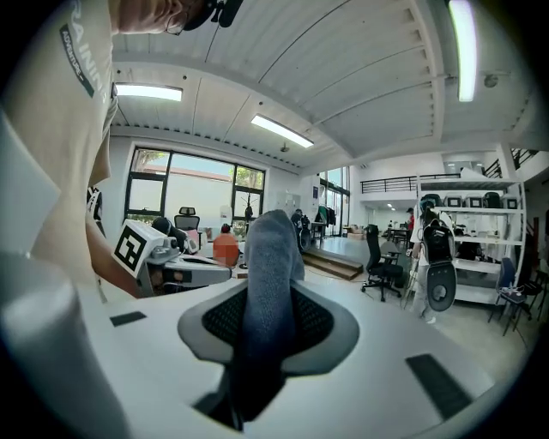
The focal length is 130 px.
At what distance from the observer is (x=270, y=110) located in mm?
1782

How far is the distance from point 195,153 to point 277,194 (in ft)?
7.72

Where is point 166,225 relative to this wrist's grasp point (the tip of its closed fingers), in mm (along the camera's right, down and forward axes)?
(-1131, 55, 1050)

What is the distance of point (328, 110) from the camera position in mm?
1625

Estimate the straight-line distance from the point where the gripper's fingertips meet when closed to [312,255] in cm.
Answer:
355.6

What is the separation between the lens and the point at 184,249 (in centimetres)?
128.8

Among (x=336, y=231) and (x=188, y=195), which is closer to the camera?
(x=188, y=195)

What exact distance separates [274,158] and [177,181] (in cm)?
269.1

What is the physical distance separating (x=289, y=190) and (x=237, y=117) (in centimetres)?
262.4

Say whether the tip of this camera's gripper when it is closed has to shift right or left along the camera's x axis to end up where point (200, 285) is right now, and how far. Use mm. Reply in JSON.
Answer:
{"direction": "left", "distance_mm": 106}

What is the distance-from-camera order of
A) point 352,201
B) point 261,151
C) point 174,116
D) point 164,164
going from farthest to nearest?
point 352,201 > point 261,151 > point 164,164 > point 174,116

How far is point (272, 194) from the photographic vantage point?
3510mm

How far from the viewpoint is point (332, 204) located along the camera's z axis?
543.7 centimetres

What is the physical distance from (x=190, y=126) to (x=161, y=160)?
1108mm

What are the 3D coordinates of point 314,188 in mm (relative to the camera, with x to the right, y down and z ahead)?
(1575, -1054, 4717)

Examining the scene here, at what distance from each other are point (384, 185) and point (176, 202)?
7540mm

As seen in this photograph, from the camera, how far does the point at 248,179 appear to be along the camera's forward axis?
3677 mm

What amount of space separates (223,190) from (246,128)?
1711mm

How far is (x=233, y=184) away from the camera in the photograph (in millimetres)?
3441

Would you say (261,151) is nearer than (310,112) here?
No

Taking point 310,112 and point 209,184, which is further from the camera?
point 209,184

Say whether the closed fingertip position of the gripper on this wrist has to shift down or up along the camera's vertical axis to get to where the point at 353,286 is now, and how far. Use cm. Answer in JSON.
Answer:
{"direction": "down", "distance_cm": 123.6}

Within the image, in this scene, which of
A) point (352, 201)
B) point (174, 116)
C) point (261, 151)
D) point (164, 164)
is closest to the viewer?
point (174, 116)

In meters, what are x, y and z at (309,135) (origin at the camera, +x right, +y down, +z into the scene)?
(0.762, -1.681, 2.405)

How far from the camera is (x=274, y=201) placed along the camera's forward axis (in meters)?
3.38

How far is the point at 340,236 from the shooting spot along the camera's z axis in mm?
5948

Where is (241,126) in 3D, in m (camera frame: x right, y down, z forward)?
(-0.624, -1.780, 2.231)
